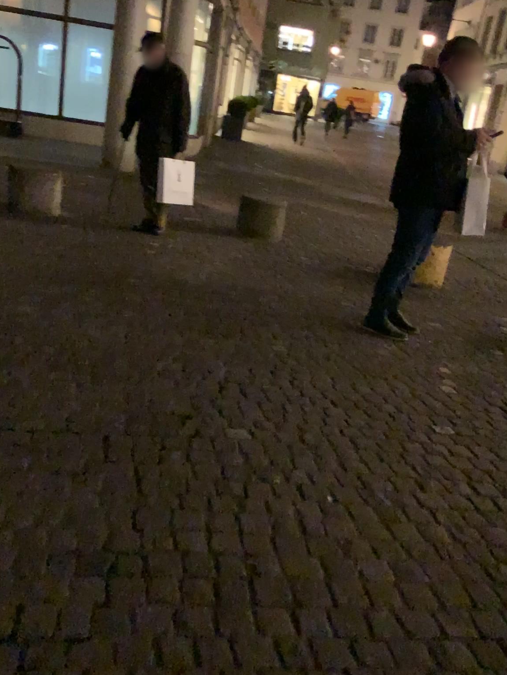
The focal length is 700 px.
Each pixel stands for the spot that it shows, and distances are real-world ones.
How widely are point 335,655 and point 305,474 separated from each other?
91cm

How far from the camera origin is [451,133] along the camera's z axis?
4.08m

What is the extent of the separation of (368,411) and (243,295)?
5.86ft

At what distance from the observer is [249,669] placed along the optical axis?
1.61m

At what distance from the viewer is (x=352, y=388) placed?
11.5ft

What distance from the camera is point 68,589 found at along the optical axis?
1757mm

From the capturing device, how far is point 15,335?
348 cm

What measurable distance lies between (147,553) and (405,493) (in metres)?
1.04

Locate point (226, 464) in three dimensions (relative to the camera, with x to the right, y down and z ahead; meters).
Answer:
(-0.10, 0.46, 2.54)

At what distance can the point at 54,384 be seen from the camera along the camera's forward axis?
9.77ft

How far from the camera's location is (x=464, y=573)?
2119 millimetres

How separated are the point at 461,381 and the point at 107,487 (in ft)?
7.60

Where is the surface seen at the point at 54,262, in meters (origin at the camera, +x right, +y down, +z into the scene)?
(-1.40, -0.53, 4.92)

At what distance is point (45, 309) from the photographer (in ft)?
13.0

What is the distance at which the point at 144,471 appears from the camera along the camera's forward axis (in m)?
2.40

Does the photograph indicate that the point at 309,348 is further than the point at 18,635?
Yes

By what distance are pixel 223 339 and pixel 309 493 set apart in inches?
64.0

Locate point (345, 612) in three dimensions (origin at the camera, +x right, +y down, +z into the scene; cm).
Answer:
(25, 74, 186)

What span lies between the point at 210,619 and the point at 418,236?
3.07 metres
